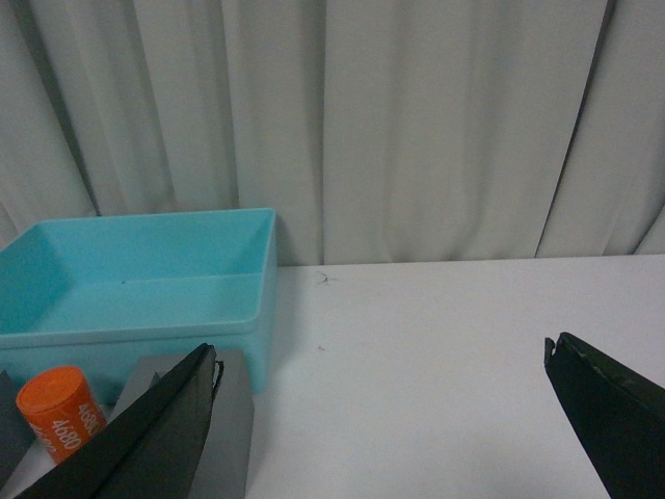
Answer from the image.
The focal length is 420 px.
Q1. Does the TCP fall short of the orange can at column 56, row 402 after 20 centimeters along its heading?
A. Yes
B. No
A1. B. No

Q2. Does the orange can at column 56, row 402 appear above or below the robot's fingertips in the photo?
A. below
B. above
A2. A. below

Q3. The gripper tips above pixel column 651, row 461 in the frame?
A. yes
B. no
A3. A. yes

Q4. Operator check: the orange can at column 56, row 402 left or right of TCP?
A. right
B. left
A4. B. left

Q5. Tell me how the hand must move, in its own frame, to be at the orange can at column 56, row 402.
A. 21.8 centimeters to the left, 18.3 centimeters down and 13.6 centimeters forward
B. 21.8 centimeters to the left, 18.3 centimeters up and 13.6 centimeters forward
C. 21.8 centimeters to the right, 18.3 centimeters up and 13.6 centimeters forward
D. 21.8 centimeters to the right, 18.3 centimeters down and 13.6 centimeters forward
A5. A. 21.8 centimeters to the left, 18.3 centimeters down and 13.6 centimeters forward

